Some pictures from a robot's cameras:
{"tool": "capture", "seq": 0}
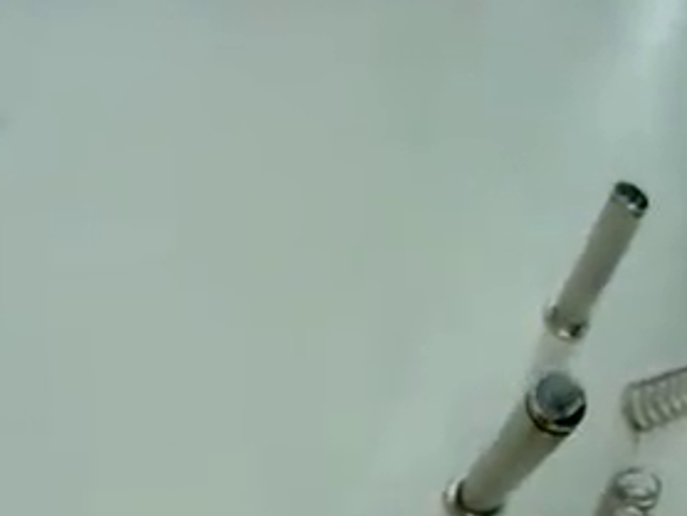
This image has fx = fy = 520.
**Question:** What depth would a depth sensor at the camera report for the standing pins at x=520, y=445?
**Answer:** 93 mm

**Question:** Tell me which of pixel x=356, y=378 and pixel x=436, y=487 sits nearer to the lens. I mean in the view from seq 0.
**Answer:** pixel x=436, y=487

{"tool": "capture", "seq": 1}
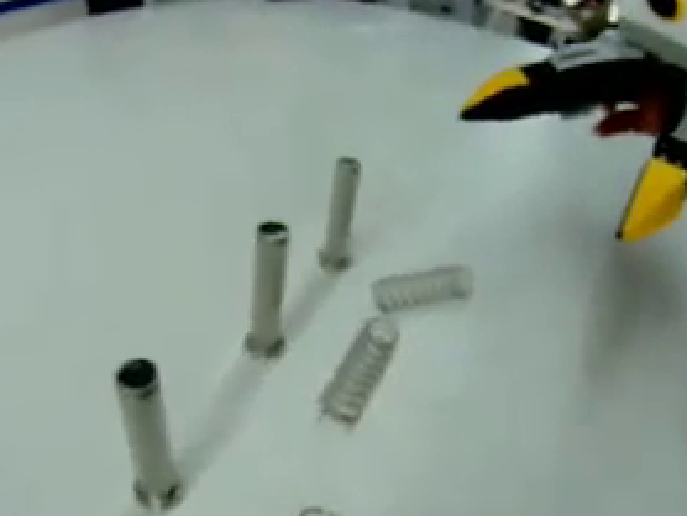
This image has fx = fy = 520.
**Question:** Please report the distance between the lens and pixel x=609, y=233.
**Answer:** 375 mm

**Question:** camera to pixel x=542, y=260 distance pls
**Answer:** 317 mm

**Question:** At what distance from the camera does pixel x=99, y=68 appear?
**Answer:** 600 mm

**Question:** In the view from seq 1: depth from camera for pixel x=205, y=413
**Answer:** 182 mm

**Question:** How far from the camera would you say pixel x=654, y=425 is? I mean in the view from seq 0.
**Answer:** 144 mm

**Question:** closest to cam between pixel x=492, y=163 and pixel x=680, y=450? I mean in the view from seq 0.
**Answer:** pixel x=680, y=450

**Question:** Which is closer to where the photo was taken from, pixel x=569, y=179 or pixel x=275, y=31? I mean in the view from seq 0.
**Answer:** pixel x=569, y=179

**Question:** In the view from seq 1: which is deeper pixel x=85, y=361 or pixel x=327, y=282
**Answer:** pixel x=327, y=282

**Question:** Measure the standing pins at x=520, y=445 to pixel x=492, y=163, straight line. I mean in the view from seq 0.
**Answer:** 164 mm

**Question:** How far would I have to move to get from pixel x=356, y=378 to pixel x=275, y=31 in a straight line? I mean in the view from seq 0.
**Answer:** 268 mm

